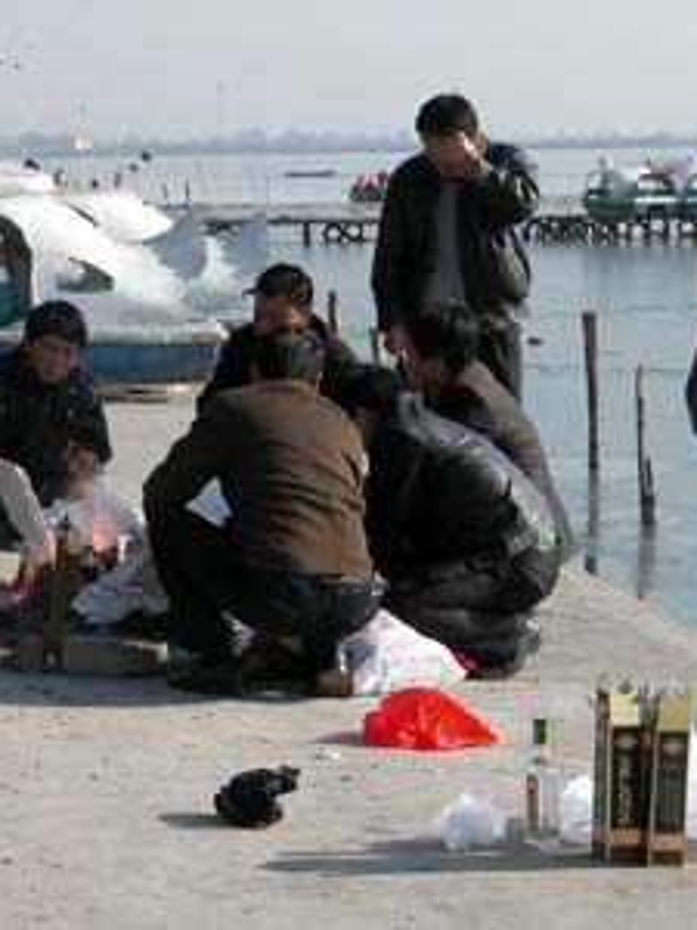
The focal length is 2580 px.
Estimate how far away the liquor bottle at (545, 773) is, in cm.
651.2
